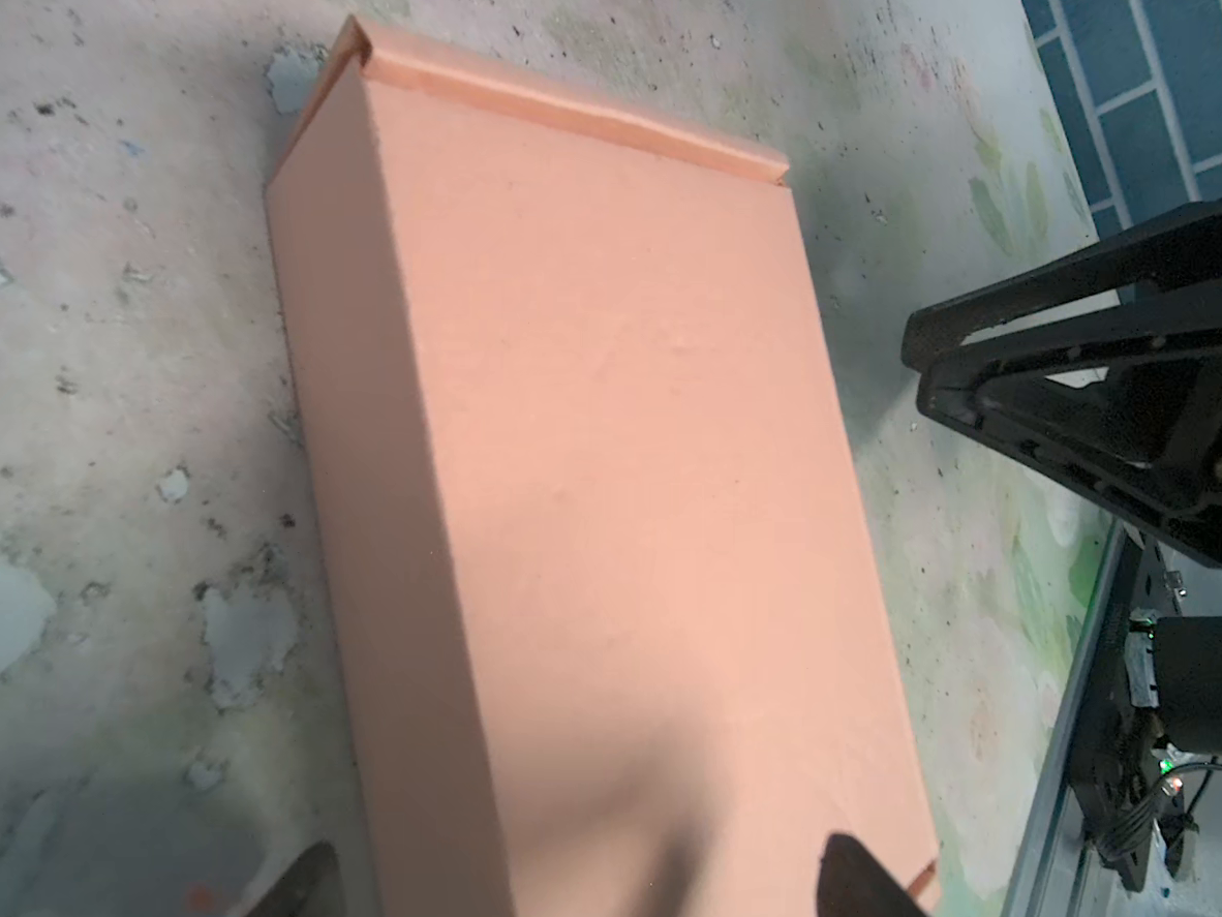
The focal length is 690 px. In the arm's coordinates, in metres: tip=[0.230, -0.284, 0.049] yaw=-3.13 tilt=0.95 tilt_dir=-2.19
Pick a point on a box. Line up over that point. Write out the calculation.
Box: pixel (627, 701)
Where the gripper would land: (569, 871)
Gap right in the image ≈ 0.009 m
Gap up in the image ≈ 0.021 m
Image right, in the arm's axes = (cos(yaw), sin(yaw)) = (cos(-3.13), sin(-3.13)) = (-1.000, -0.012)
Image up, in the arm's axes = (-sin(yaw), cos(yaw)) = (0.012, -1.000)
Move = gap right × image right + gap up × image up = 0.009 × (-1.000, -0.012) + 0.021 × (0.012, -1.000) = (-0.009, -0.021) m
Target = tip + move = (0.230, -0.284) + (-0.009, -0.021) = (0.221, -0.305) m
Distance to move = √((-0.009)² + (-0.021)²) = 0.023 m
Lined up before the move (within 0.02 m)? 0.023 ≥ 0.02, so no
